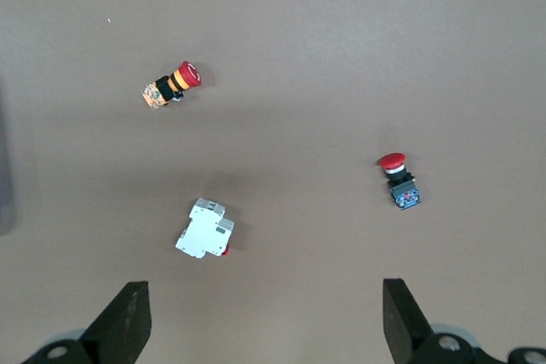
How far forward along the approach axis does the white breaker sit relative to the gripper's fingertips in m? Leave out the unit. 0.405
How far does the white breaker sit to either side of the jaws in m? 0.106 left
